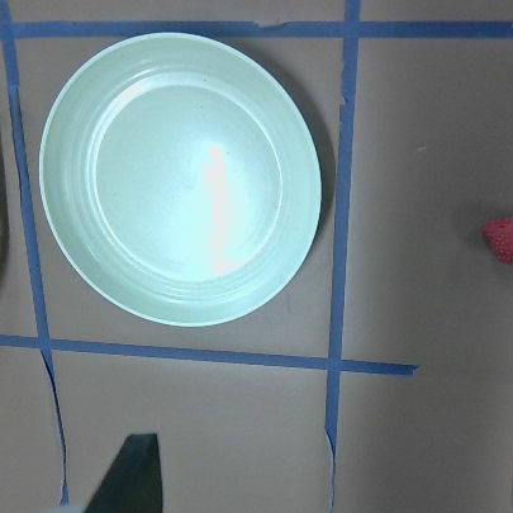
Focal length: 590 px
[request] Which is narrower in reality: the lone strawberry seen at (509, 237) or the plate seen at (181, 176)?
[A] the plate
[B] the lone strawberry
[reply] B
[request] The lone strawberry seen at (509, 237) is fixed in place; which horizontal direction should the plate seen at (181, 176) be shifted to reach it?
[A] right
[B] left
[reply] A
